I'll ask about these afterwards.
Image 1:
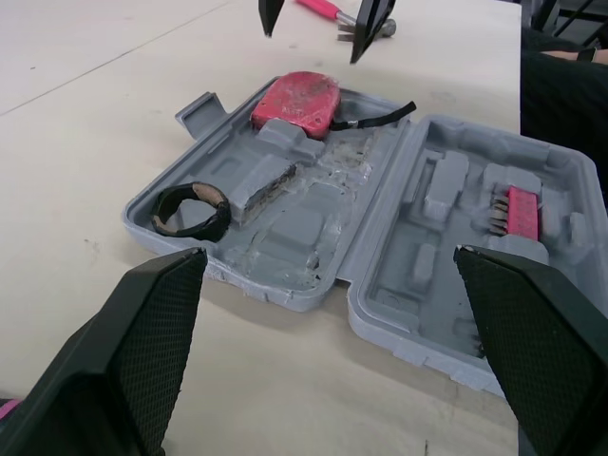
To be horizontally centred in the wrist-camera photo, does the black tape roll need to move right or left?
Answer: right
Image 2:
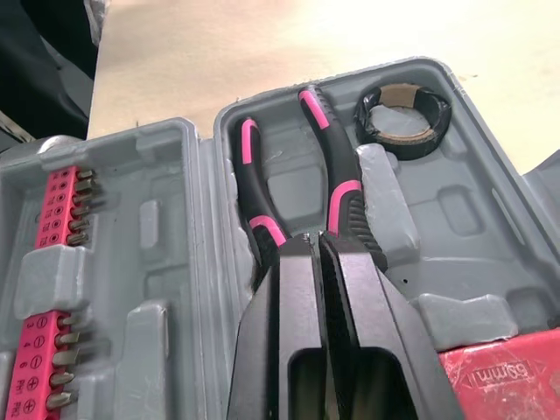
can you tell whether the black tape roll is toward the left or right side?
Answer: right
